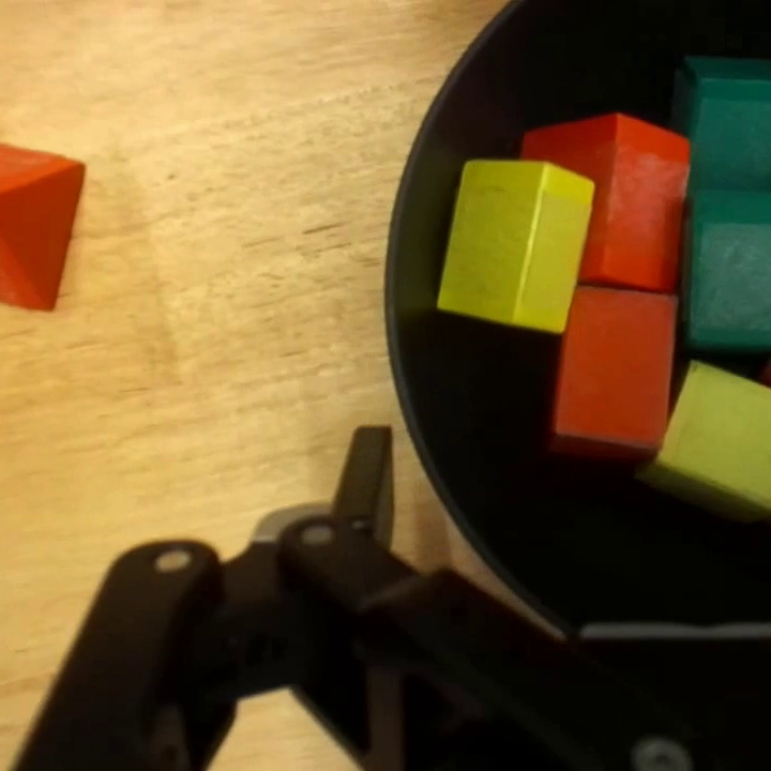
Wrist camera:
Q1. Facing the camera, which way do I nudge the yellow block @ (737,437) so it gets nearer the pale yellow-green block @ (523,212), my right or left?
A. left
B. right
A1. B. right

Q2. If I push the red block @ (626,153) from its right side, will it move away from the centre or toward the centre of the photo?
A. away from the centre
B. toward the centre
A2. B. toward the centre

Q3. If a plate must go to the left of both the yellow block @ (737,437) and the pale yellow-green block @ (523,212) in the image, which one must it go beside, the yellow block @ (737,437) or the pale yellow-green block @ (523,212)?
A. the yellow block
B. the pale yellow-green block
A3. B. the pale yellow-green block

